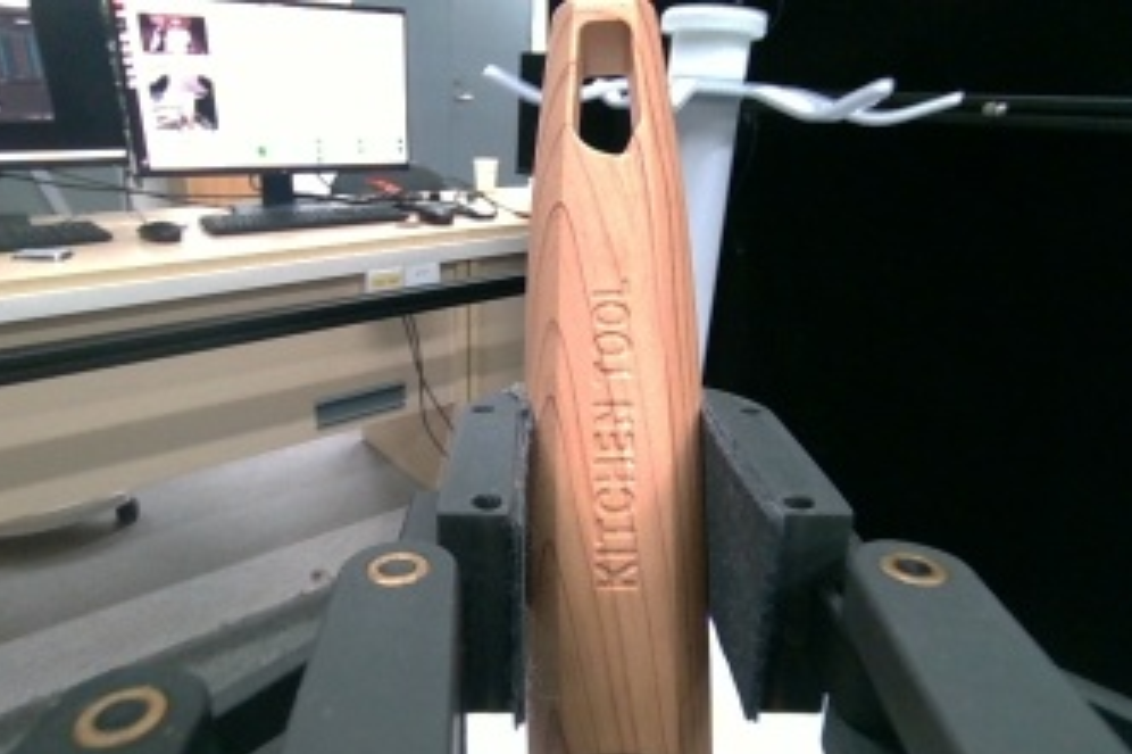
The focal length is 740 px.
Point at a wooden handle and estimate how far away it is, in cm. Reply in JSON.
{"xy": [618, 725], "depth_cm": 8.6}
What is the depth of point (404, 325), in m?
1.68
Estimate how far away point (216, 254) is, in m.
1.41
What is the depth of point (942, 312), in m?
1.08
